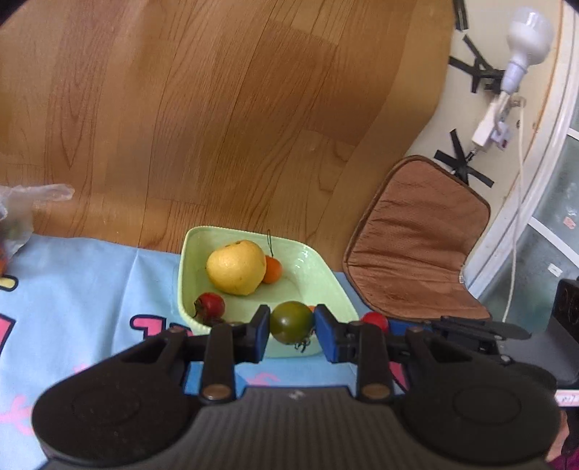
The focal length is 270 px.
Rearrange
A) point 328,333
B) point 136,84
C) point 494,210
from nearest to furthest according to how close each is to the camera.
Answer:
point 328,333, point 136,84, point 494,210

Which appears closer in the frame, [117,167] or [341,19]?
[341,19]

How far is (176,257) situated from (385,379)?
32.3cm

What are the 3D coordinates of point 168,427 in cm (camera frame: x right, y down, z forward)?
(-2.8, 3.9, 4.5)

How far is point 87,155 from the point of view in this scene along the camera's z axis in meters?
0.266

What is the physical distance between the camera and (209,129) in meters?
0.296

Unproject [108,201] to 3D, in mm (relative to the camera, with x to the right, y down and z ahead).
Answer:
(-266, -67, 309)

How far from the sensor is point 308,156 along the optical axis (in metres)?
0.359

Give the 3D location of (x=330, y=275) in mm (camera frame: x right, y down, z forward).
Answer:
(41, 32, 325)

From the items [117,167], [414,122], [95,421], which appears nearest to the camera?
[95,421]

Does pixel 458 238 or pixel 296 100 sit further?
pixel 458 238

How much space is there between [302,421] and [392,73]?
38.5 centimetres

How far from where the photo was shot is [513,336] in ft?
0.523

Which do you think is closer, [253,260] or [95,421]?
[95,421]

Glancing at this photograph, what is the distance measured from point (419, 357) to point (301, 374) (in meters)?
0.194

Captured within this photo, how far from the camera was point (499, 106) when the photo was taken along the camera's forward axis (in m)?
0.334

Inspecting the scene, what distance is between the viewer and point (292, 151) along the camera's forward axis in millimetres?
348

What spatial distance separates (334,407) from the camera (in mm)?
54

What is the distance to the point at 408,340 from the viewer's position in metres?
0.089

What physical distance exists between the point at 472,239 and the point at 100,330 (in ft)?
2.401

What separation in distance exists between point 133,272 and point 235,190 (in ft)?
0.584

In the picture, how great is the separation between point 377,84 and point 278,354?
34.4cm

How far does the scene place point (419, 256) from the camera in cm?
52.6
